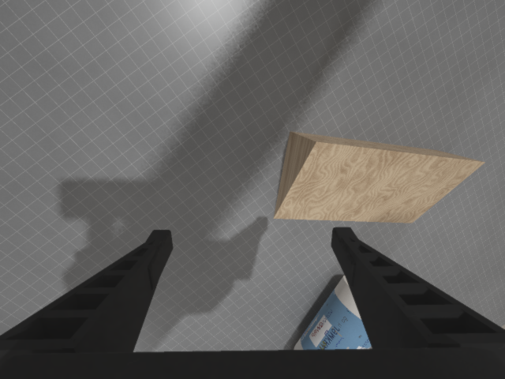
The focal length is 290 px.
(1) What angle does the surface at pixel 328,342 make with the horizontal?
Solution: 58°
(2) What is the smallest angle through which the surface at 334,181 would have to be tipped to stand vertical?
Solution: 59°
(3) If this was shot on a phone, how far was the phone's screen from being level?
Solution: 25°
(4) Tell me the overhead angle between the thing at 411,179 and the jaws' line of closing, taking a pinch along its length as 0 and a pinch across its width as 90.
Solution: 10°
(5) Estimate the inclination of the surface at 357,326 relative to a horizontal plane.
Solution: 35°
